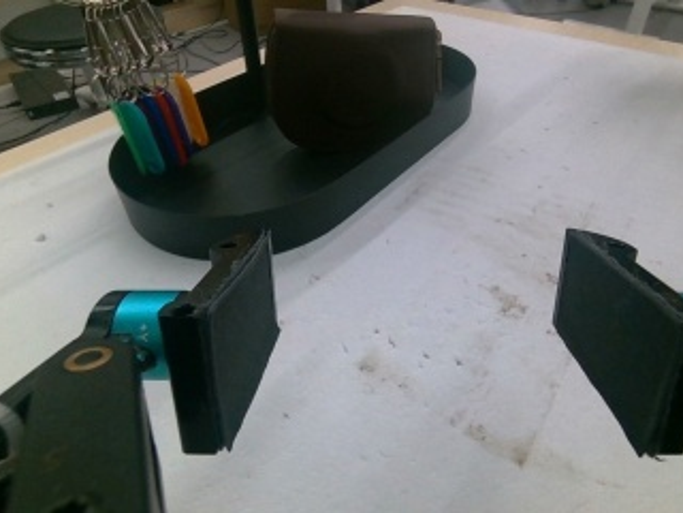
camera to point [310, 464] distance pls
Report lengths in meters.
0.170m from the camera.

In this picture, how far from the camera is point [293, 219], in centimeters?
24.6cm, roughly.

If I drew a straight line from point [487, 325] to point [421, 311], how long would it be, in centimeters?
About 3.1cm apart.

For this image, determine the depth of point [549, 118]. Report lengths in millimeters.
I'd estimate 357mm.

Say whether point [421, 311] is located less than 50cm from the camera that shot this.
yes

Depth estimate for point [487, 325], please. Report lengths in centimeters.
Estimated at 21.1cm.

